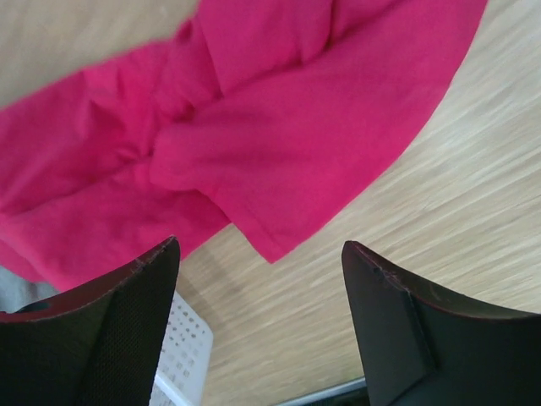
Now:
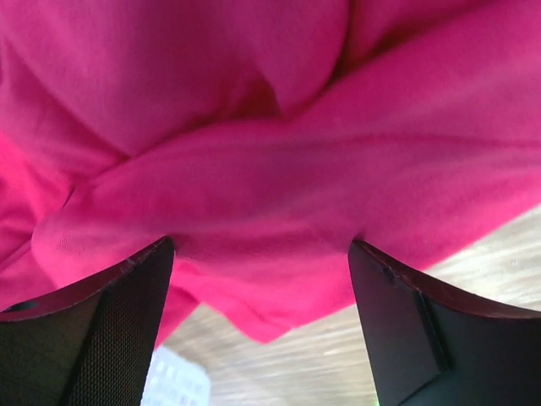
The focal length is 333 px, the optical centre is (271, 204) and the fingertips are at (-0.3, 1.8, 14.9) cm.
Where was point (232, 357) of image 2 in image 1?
[236, 306]
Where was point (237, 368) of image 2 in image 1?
[238, 321]
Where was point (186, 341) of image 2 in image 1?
[200, 290]
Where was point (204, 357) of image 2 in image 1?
[211, 310]
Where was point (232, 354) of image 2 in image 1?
[237, 302]
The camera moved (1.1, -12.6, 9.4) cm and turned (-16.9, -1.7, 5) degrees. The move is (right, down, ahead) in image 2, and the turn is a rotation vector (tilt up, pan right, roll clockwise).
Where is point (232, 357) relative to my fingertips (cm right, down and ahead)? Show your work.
In image 1: (236, 306)
Lens distortion: small
With the camera's turn undone = (236, 306) rotated by (16.9, 1.7, -5) degrees = (252, 207)
Shift in y = 207 - 357 = -150 px
Pixels from centre = 207 - 204 = 3 px
Depth = (focal length × move down - pixels from centre × move ahead) / shift = (333 × (-12.6) - 3 × 9.4) / (-150) = (-4195.8 - 28.2) / (-150) = -4224 / (-150) = 28.2 cm
Right of the camera = (x - centre x) × depth / focal length = (232 - 271) × 28.2 / 333 = -3.3 cm
Down from the camera = (y - centre y) × depth / focal length = (357 - 204) × 28.2 / 333 = 13.0 cm
From the fingertips = (right, down, depth) - fingertips = (-3.3, 13.0, 28.2) - (-0.3, 1.8, 14.9) = (-3.0, 11.2, 13.3) cm
Would the fingertips close on that exact spot? no
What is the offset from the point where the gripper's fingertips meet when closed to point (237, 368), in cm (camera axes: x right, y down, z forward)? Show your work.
In image 1: (238, 321)
Lens distortion: small
With the camera's turn undone = (238, 321) rotated by (16.9, 1.7, -5) degrees = (255, 220)
Shift in y = 220 - 368 = -148 px
Pixels from centre = 220 - 204 = 16 px
Depth = (focal length × move down - pixels from centre × move ahead) / shift = (333 × (-12.6) - 16 × 9.4) / (-148) = (-4195.8 - 150.4) / (-148) = -4346.2 / (-148) = 29.4 cm
Right of the camera = (x - centre x) × depth / focal length = (237 - 271) × 29.4 / 333 = -3.0 cm
Down from the camera = (y - centre y) × depth / focal length = (368 - 204) × 29.4 / 333 = 14.5 cm
From the fingertips = (right, down, depth) - fingertips = (-3.0, 14.5, 29.4) - (-0.3, 1.8, 14.9) = (-2.7, 12.7, 14.5) cm
Would the fingertips close on that exact spot? no
